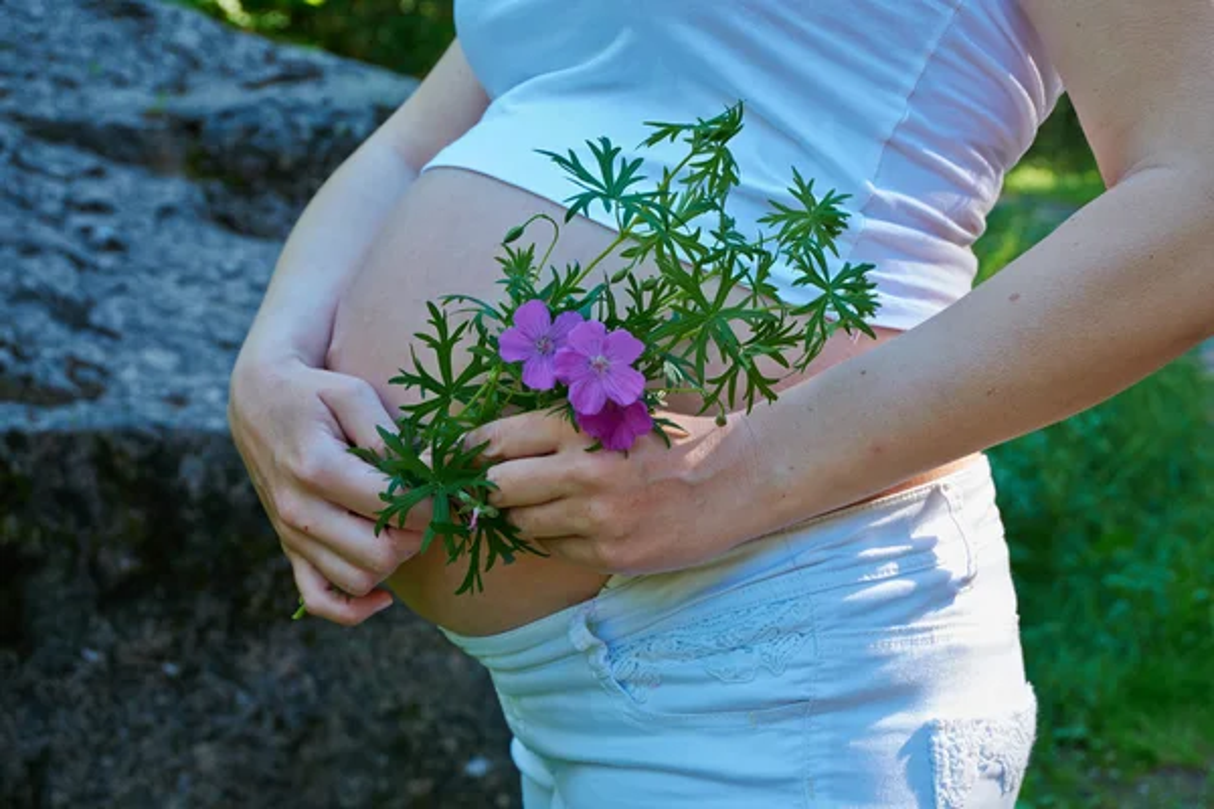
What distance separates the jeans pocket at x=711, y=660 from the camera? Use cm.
about 110.2 cm
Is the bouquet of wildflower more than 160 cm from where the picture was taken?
no
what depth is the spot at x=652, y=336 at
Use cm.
about 101.0 cm
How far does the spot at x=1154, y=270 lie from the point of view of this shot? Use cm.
about 101.3 cm
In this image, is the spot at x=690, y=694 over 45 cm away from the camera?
yes
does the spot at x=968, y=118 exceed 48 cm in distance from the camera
yes
